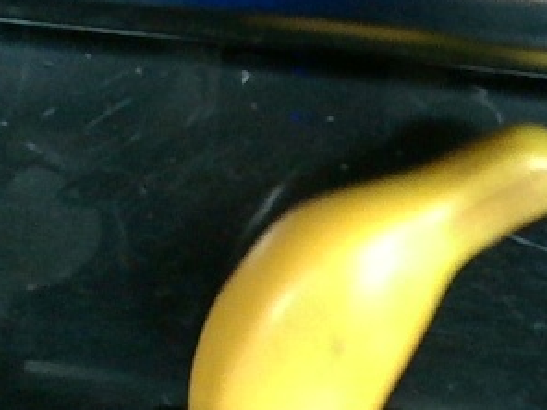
1. Kindly provide the distance between the point at x=132, y=21 and the point at x=390, y=60. (Unit: cm)
5.5 centimetres.
2. Estimate, in the real 3D scene, the distance from the banana at x=344, y=325 to the point at x=536, y=135. (Unit: cm)
4.8 centimetres.
3. How far away from the viewer does the point at x=431, y=13 sit in cm?
14.7 centimetres.
